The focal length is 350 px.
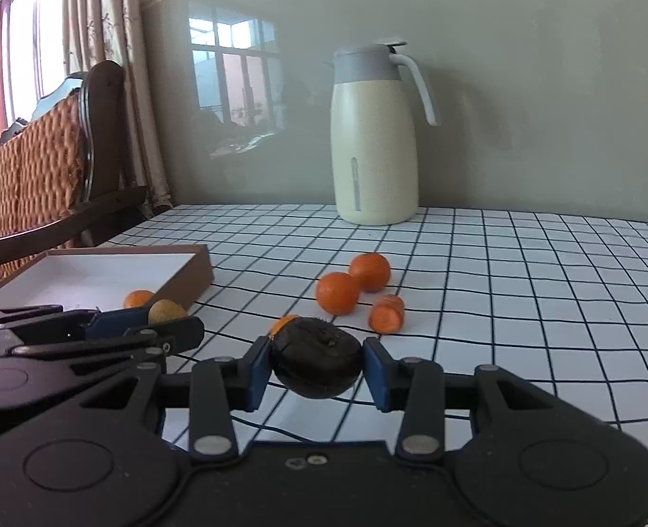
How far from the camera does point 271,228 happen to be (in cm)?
56.8

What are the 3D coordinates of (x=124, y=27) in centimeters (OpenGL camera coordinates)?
(-50.2, 59.5, -63.6)

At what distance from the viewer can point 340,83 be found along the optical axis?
47.6 cm

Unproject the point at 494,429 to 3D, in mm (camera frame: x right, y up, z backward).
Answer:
(33, -32, -58)

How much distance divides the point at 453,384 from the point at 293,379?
0.196 feet

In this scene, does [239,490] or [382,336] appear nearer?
[239,490]

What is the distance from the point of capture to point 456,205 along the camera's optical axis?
23.52 inches

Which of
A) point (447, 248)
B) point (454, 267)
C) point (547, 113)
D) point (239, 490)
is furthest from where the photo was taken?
point (547, 113)

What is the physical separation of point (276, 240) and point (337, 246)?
9.8 centimetres

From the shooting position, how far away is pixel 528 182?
1.738 ft

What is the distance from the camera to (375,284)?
34.3cm

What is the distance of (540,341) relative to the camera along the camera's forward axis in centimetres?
24.9

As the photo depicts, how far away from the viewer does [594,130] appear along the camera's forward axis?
1.448 feet

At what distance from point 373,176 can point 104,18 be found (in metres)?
0.837

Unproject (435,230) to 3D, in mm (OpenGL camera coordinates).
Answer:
(161, 47, -491)

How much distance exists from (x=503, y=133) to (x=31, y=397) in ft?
2.120

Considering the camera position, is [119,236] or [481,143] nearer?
[481,143]

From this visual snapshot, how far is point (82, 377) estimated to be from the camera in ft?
0.302

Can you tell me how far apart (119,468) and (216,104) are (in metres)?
0.784

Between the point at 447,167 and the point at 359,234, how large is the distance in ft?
0.722

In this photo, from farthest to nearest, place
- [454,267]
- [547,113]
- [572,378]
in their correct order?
[547,113] → [454,267] → [572,378]

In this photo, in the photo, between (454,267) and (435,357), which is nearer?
(435,357)

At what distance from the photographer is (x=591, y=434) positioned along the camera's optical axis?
0.049 meters
